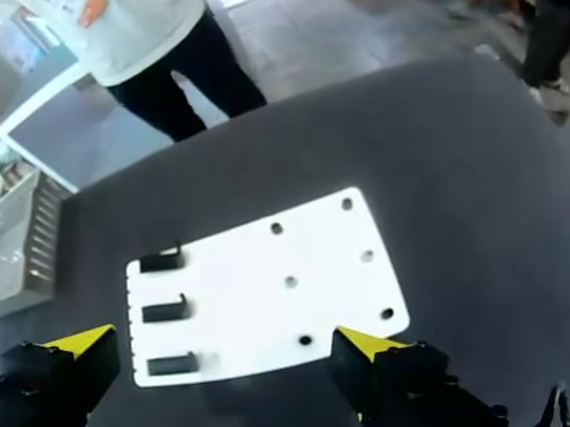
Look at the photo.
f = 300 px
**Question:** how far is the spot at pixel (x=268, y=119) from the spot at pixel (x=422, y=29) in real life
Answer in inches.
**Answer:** 69.7

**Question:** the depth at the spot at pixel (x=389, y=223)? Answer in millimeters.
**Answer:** 298

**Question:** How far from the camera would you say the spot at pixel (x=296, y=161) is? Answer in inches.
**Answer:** 14.2

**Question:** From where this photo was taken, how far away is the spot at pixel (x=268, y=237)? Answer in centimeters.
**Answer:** 31.5

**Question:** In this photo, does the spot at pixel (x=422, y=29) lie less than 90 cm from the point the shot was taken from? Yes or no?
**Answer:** No.

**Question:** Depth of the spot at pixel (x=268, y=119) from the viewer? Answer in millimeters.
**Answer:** 405

